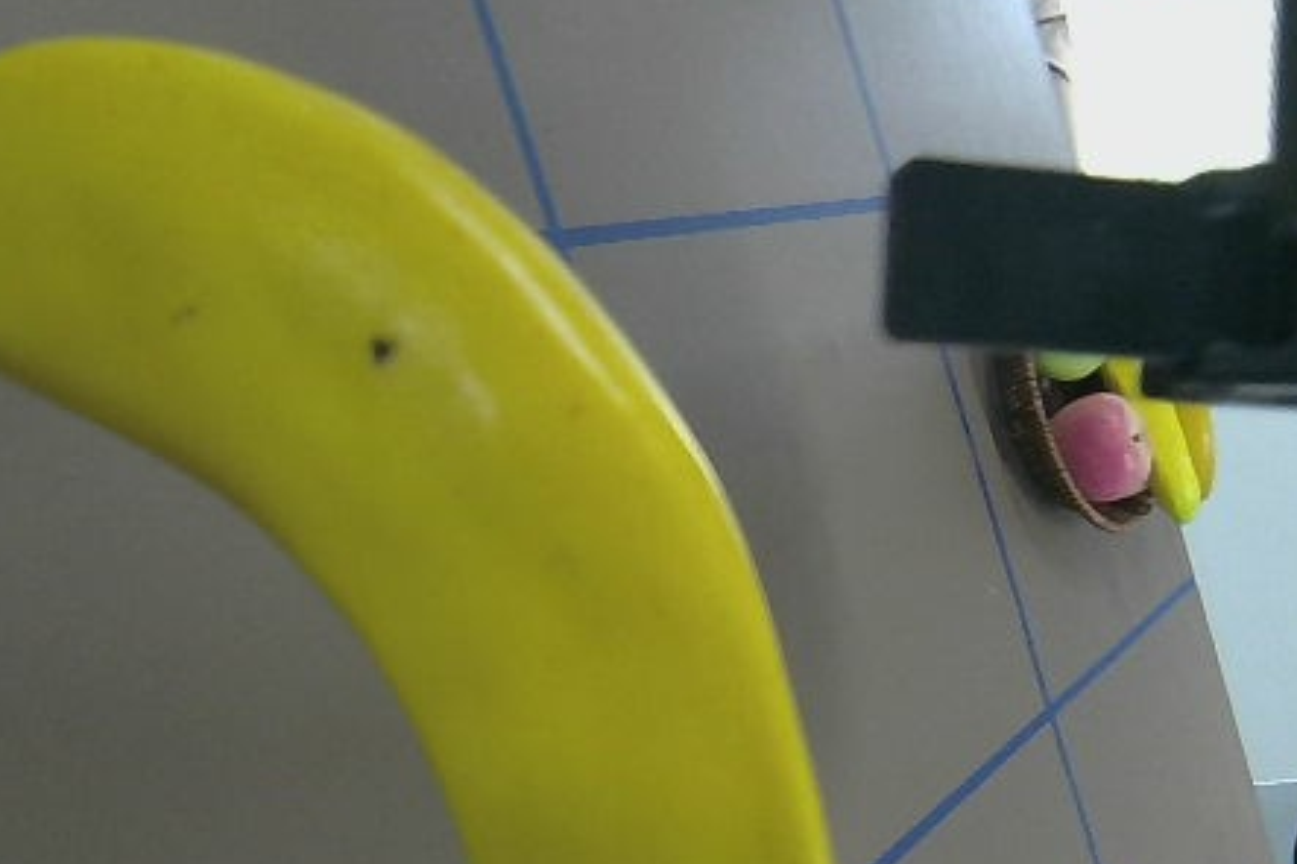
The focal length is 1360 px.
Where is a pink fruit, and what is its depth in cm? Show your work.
Pixel: (1102, 443)
Opposite edges: (1081, 400), (1129, 497)
Size in the image = sqrt((1129 - 1081)**2 + (497 - 400)**2) = 108 px
Real size ~ 8.5 cm
Depth = focal length * real size / size in the image = 1360 * 8.5 / 108 = 107.0 cm
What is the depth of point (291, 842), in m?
0.52
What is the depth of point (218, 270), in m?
0.12
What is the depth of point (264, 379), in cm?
12.0
